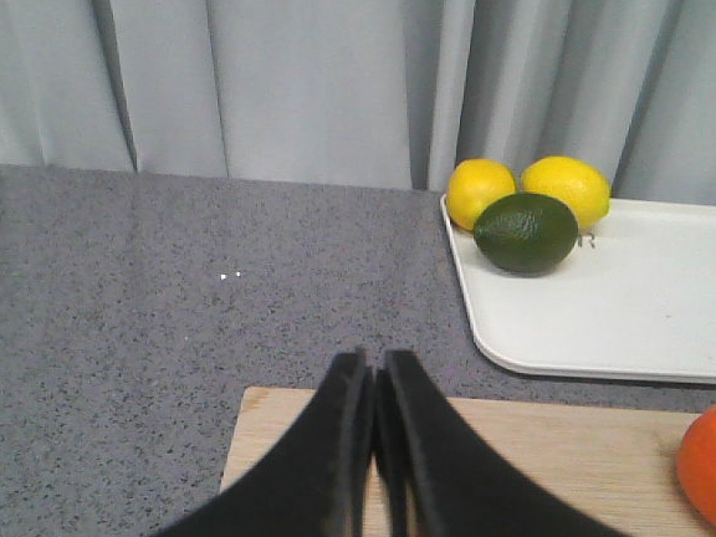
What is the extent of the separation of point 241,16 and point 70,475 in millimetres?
400

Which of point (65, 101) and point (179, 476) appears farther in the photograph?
point (65, 101)

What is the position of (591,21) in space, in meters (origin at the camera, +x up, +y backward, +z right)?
(0.244, -0.593, 0.230)

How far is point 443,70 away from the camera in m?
0.572

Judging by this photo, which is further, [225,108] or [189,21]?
[225,108]

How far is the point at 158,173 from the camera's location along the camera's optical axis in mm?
618

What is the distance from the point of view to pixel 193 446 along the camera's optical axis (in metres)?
0.337

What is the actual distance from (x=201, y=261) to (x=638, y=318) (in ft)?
1.123

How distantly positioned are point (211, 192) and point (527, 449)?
1.285 feet

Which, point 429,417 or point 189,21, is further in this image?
point 189,21

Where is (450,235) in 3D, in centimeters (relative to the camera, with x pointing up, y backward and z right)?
(2.9, -52.9, 8.1)

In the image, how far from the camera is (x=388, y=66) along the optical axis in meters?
0.567

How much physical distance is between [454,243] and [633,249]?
17.5 cm

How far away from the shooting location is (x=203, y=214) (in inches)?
21.89

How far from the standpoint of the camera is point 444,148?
2.007 feet

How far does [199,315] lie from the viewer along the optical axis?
0.434m

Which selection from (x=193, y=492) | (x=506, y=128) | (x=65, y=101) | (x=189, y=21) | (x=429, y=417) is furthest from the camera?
(x=506, y=128)

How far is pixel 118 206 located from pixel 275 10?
0.738ft

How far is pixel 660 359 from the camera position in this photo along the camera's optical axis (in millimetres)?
422

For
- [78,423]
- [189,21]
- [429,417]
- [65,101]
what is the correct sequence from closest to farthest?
1. [429,417]
2. [78,423]
3. [189,21]
4. [65,101]

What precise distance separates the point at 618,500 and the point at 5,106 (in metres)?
0.595

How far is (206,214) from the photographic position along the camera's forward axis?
1.825 ft

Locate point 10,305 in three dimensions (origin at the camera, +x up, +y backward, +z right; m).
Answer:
(-0.025, -0.428, -0.238)
